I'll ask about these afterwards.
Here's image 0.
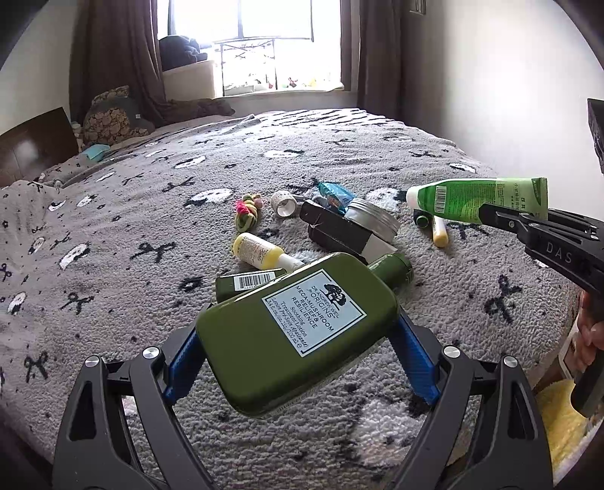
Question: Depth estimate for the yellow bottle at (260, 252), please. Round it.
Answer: approximately 9 in

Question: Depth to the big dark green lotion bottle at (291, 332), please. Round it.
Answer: approximately 3 in

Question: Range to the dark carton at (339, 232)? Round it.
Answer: approximately 10 in

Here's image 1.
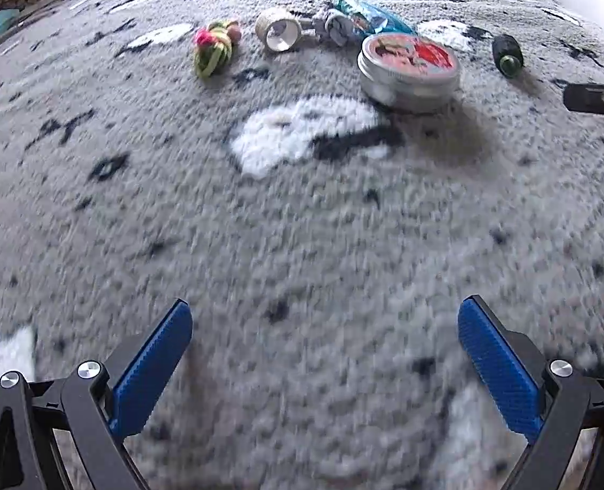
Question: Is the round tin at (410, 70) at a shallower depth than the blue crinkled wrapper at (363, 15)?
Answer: yes

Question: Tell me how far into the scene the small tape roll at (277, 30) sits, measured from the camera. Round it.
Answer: approximately 9 in

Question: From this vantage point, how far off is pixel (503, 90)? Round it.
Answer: approximately 8 in

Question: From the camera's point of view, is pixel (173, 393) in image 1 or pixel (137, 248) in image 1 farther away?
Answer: pixel (137, 248) in image 1

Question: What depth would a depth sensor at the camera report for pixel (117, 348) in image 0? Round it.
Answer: approximately 6 in

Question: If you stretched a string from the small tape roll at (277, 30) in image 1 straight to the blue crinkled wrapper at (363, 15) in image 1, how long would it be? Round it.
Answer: approximately 3 in

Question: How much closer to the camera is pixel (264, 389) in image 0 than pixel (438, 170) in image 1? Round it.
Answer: 4 in

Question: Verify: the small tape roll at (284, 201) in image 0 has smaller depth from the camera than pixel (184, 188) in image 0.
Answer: yes

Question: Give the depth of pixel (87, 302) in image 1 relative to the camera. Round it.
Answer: approximately 5 in

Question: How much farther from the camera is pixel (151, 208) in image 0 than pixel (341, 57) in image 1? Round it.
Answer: 7 in

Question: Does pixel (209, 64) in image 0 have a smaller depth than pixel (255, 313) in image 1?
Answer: no

